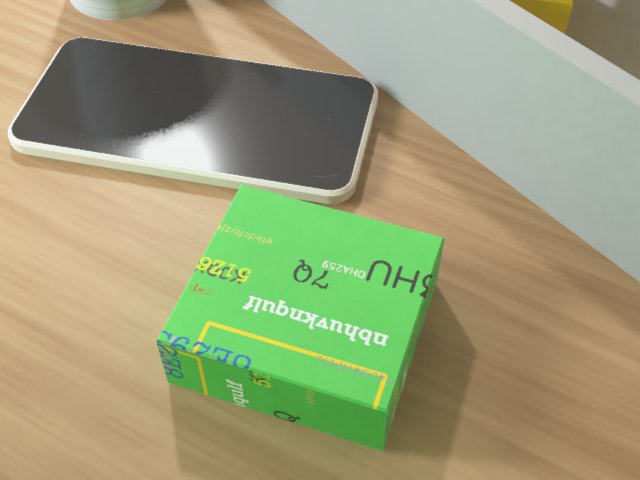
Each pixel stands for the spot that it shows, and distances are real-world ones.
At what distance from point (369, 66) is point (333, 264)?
0.451 ft

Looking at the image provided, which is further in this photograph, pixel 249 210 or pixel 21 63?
pixel 21 63

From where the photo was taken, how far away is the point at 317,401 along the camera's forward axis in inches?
10.97

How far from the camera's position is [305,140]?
0.373 m

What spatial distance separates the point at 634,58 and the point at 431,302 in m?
0.180

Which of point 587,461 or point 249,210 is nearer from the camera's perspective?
point 587,461

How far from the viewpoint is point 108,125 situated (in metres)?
0.379

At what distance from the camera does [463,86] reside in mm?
357

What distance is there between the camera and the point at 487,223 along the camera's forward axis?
1.163 ft

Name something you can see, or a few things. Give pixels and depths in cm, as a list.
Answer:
- box [304, 314]: 29.1 cm

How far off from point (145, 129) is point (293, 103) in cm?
6.8

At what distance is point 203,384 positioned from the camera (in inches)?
11.74

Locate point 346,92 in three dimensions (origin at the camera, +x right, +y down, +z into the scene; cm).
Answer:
(1.2, -6.8, 39.2)

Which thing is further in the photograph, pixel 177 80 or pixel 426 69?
pixel 177 80

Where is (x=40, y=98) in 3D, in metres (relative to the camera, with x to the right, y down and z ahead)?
(-0.129, -0.065, 0.390)

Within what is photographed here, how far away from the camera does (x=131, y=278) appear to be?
13.26 inches

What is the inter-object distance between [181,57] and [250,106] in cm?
4.9

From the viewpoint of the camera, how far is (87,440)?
29.4cm
